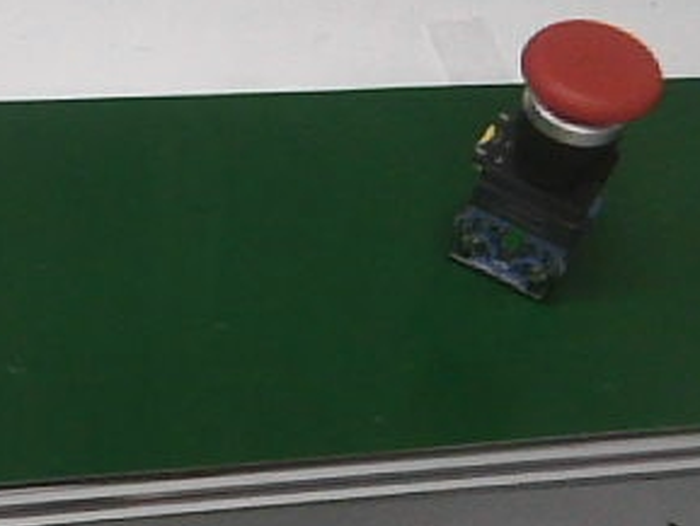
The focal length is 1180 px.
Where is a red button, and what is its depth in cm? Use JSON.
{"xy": [589, 71], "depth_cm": 31.3}
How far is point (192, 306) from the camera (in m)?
0.355
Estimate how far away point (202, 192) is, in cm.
38.1
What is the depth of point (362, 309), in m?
0.360
